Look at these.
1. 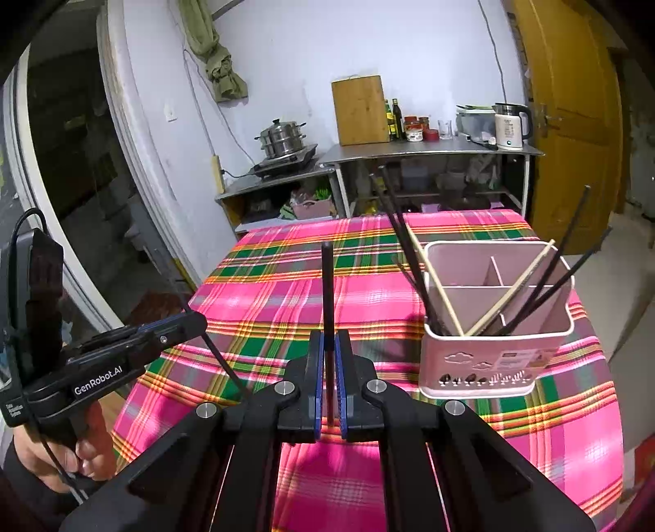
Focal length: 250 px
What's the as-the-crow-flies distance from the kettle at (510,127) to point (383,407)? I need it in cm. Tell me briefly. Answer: Straight line: 133.3cm.
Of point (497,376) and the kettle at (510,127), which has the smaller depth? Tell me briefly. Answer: Point (497,376) is closest.
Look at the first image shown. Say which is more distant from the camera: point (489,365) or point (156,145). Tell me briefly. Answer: Point (156,145) is deeper.
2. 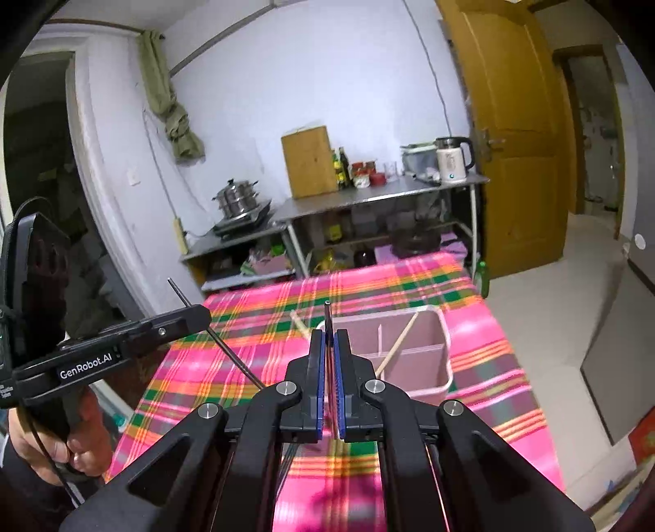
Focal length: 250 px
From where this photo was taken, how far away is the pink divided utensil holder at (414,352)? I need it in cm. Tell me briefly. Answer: I'd say 25.4cm.
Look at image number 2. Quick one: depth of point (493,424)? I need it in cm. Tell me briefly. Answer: I'd estimate 23.1cm.
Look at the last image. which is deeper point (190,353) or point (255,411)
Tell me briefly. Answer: Point (190,353) is farther.
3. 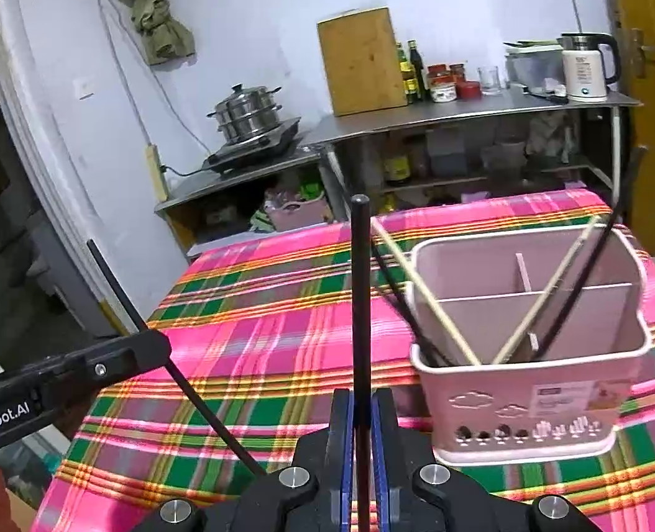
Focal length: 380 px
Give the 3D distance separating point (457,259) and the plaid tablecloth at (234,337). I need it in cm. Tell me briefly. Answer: Straight line: 32.0cm.
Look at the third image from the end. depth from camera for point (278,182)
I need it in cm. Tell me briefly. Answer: About 123.5cm from the camera.
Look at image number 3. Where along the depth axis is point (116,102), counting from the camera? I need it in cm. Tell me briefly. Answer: About 125.0cm.
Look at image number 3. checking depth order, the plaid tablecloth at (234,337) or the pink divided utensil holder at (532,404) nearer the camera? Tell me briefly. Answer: Looks like the pink divided utensil holder.
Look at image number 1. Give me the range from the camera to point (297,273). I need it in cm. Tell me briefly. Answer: Its depth is about 49.0cm.
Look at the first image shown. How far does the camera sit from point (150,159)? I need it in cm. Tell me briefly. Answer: Estimated at 94.1cm.
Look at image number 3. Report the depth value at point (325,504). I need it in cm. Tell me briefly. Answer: Around 6.8cm.
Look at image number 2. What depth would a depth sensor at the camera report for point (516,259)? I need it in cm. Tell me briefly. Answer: I'd say 136.6cm.
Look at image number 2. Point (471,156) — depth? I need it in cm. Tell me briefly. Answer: Close to 103.3cm.
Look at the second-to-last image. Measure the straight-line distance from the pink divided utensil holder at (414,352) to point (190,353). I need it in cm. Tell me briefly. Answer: Straight line: 52.8cm.
